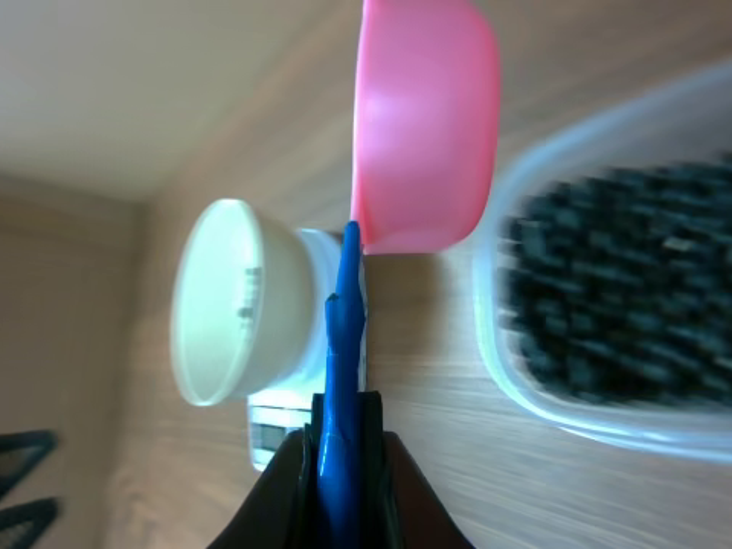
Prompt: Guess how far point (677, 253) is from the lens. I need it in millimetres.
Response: 182

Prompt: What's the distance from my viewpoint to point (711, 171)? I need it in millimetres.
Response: 186

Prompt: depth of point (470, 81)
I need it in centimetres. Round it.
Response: 12

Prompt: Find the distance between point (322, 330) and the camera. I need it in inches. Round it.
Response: 15

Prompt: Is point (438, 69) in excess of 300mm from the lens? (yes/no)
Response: no

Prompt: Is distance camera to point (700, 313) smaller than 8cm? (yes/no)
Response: no

